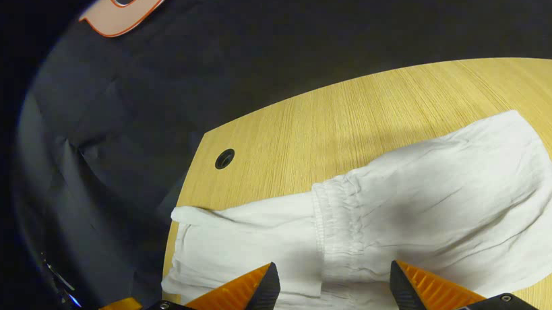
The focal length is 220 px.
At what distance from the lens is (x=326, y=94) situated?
44.2cm

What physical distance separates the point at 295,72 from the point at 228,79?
0.476 ft

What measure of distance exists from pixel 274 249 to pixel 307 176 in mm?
133

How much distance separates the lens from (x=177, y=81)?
0.43 m

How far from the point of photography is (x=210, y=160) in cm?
53.1

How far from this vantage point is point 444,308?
0.05 metres

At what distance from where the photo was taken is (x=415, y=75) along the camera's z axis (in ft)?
1.12

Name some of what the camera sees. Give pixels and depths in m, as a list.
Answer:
- trousers (435, 210): 0.160 m
- bench (367, 109): 0.350 m

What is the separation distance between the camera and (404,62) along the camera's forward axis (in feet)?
1.17

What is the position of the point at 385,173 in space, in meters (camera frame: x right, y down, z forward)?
(0.119, 0.022, 0.214)

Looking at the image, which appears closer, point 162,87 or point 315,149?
point 315,149

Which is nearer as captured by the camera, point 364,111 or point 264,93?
point 364,111

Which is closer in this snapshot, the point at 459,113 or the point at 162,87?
the point at 459,113

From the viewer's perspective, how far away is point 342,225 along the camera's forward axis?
191 millimetres

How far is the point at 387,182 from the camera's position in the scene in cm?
20.7

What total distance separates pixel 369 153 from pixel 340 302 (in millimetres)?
228

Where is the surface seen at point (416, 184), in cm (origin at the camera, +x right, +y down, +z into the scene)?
(14.4, 3.4, 18.7)

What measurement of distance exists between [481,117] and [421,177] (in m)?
0.18
